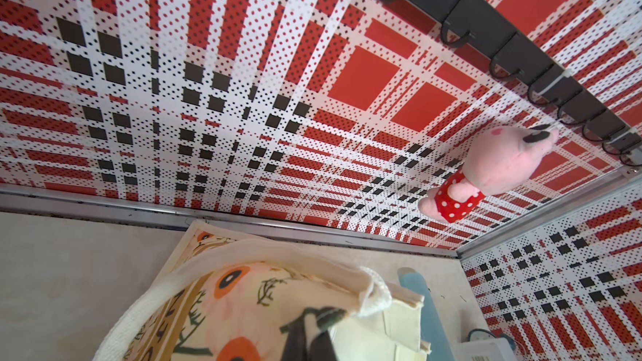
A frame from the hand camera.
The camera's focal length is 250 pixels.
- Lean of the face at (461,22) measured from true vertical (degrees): 1
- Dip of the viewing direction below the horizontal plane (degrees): 41
